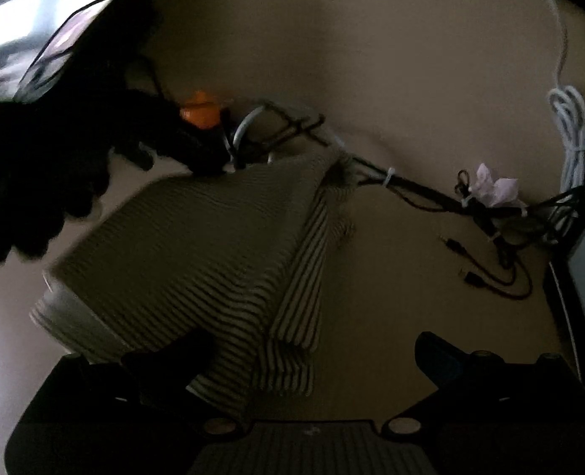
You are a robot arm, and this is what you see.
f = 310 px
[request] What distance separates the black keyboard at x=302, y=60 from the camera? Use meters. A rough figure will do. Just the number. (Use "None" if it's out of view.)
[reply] None
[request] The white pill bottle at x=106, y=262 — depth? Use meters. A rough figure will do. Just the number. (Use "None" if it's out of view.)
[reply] None
